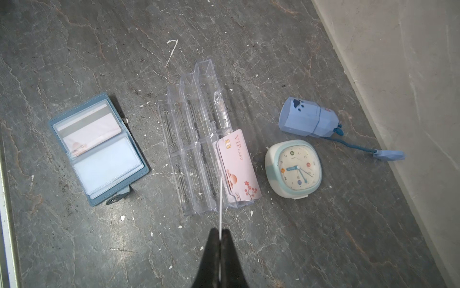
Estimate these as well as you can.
Operator: What's your best estimate of how long the blue pouch is? In inches, please.
Robot: 6.6
Operator: What's the minimum gripper opening that fits around the small clock? In inches, please.
Robot: 4.0
